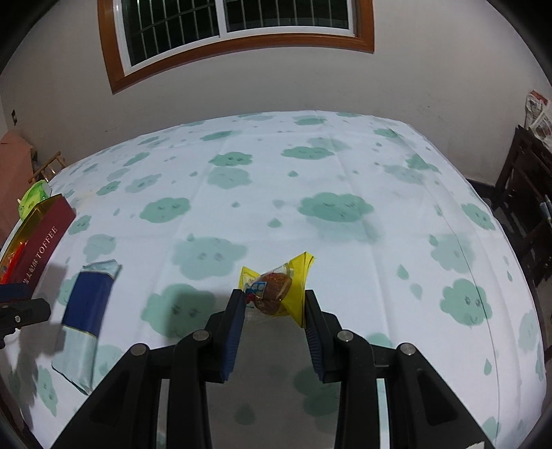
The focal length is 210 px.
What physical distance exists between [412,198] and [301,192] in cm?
13.2

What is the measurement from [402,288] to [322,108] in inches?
43.57

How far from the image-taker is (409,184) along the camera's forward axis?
8.60 inches

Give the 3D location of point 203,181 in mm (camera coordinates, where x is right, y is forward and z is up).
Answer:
(-86, 250, 72)

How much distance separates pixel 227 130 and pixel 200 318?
0.363 metres

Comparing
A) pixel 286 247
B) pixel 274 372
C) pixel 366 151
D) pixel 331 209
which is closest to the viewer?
pixel 274 372

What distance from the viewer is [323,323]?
0.269 ft

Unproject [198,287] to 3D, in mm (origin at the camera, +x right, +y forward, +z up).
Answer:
(-56, 152, -37)

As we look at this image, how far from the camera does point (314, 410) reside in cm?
9.0

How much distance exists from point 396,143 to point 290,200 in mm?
258

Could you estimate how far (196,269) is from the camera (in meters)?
0.163

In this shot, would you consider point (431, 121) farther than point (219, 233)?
Yes

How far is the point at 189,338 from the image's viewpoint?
7.1cm

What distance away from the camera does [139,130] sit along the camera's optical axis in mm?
1046

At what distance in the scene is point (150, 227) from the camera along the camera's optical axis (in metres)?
0.203

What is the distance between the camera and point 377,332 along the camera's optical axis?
0.117 meters

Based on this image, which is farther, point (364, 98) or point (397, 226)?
point (364, 98)
